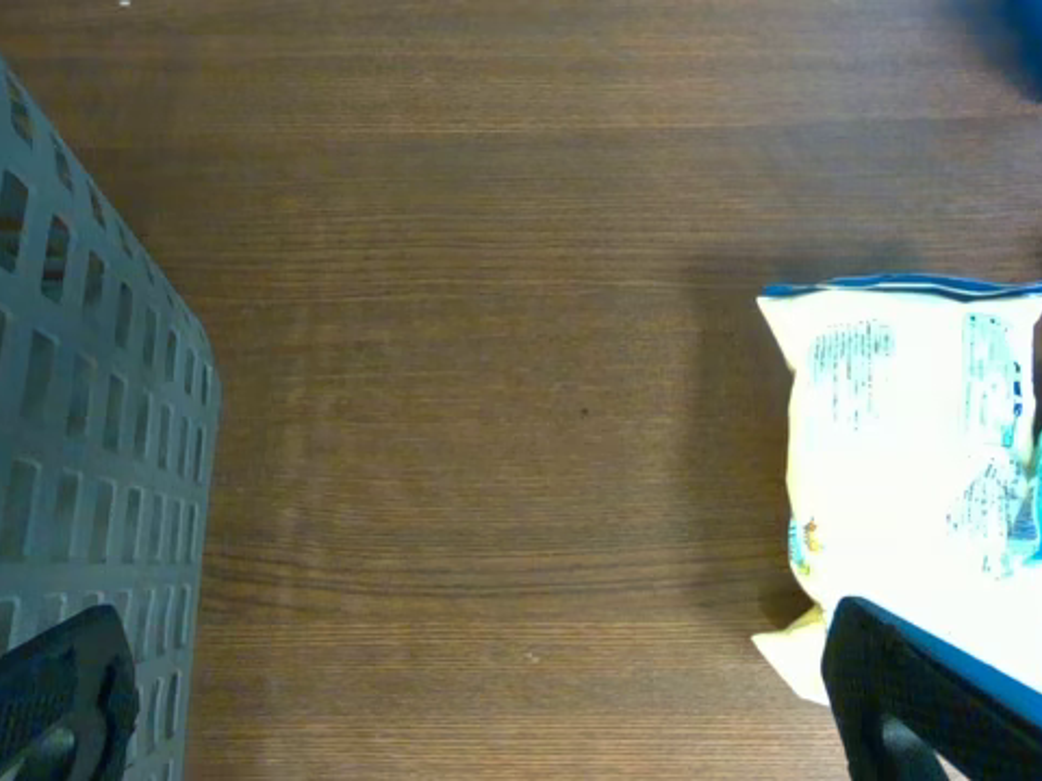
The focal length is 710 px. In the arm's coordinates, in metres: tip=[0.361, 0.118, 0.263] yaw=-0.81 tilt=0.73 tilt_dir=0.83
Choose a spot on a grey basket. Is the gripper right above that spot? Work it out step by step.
Grey basket: pixel (5, 454)
Spot straight below the gripper: (508, 602)
Offset right in the image ≈ -0.123 m
Offset up in the image ≈ 0.037 m
Image right, in the arm's axes = (cos(yaw), sin(yaw)) = (cos(-0.81), sin(-0.81)) = (0.689, -0.724)
Image up, in the arm's axes = (-sin(yaw), cos(yaw)) = (0.724, 0.689)
Move = offset right × image right + offset up × image up = -0.123 × (0.689, -0.724) + 0.037 × (0.724, 0.689) = (-0.058, 0.115) m
Target = tip + move = (0.361, 0.118) + (-0.058, 0.115) = (0.303, 0.233) m
Distance to move = √((-0.058)² + 0.115²) = 0.129 m
Lined up (within 0.02 m)? 0.129 ≥ 0.02, so no
